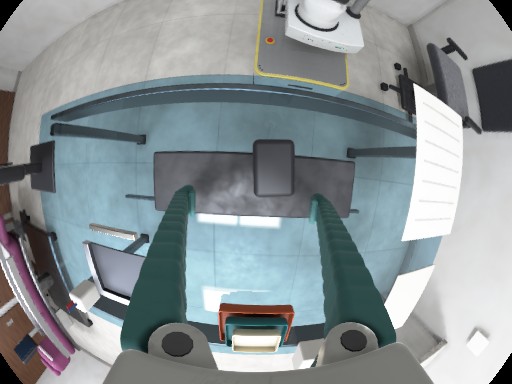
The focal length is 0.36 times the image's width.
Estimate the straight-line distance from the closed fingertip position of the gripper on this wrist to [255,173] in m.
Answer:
0.059

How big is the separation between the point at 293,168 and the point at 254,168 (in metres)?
0.072

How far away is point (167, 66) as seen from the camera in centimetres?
96.6

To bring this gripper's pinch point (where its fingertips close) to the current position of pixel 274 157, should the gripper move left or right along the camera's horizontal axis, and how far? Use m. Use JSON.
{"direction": "right", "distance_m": 0.038}

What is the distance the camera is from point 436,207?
1.300 feet

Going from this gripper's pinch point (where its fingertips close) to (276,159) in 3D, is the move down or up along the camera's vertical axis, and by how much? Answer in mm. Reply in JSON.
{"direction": "up", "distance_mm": 77}

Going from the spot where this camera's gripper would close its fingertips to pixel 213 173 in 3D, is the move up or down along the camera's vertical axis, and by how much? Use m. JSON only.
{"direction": "up", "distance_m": 0.054}

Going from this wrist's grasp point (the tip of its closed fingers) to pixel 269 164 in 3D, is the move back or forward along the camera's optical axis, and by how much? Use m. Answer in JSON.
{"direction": "forward", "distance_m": 0.023}

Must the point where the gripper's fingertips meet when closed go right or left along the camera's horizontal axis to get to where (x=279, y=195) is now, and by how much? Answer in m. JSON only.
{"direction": "right", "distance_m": 0.049}

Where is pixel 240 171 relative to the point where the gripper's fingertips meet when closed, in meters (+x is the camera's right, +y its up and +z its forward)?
(-0.025, 0.058, 0.047)

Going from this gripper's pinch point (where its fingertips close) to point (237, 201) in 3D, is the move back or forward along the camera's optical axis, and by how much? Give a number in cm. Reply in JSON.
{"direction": "forward", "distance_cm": 5.8}

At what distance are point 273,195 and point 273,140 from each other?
0.102 metres

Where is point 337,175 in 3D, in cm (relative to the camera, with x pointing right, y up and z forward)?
(17.2, 3.5, 35.7)

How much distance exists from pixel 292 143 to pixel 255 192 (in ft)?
0.374

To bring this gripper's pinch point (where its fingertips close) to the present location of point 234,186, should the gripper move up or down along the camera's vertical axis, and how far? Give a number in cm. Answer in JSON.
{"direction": "up", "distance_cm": 2.9}

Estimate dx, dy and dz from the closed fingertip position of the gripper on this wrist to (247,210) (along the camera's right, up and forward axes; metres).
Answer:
(-0.012, -0.019, 0.061)

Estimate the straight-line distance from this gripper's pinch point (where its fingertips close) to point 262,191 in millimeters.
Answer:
40

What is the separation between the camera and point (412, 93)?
928 mm

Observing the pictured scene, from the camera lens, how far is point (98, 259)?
1.231 ft

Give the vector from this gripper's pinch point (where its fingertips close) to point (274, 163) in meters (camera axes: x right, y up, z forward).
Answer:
(0.038, 0.070, 0.023)
